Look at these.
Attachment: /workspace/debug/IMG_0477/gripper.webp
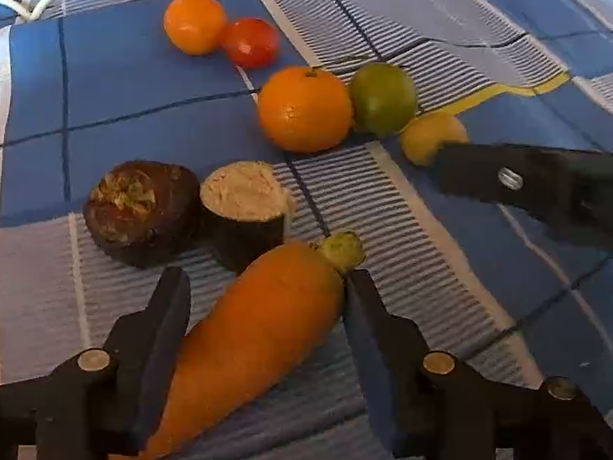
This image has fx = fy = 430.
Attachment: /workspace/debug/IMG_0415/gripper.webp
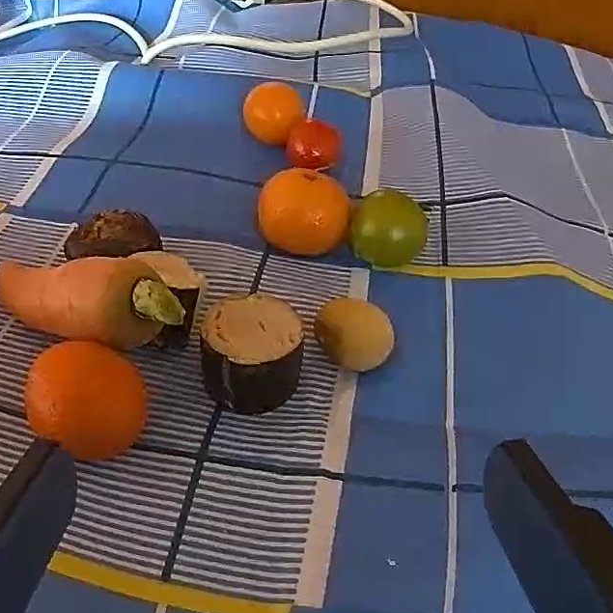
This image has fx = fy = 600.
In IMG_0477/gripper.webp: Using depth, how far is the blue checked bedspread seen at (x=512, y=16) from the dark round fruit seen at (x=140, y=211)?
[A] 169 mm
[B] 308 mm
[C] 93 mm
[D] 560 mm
B
